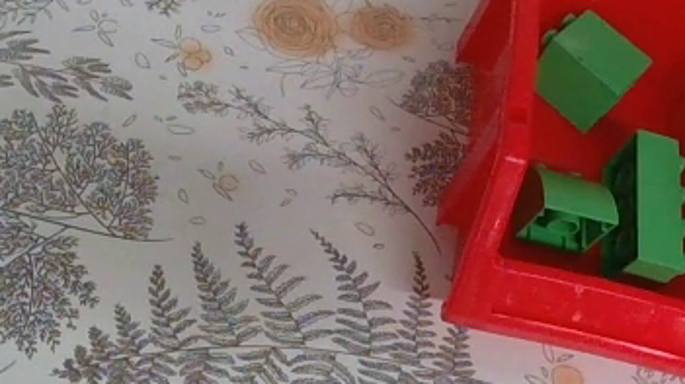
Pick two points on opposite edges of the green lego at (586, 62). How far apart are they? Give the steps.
True size ≈ 4.2 cm
Opposite edges: (551, 103), (615, 31)
Size in the image = √((615 − 551)² + (103 − 31)²) = 96 px
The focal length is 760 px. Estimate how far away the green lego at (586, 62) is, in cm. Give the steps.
Depth = focal length × true size / size in the image = 760 × 4.2 / 96 = 33.2 cm
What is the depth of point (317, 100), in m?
0.342
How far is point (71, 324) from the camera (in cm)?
27.5
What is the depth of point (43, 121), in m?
0.312
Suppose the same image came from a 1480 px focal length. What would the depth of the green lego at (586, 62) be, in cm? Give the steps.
Depth = focal length × true size / size in the image = 1480 × 4.2 / 96 = 64.8 cm
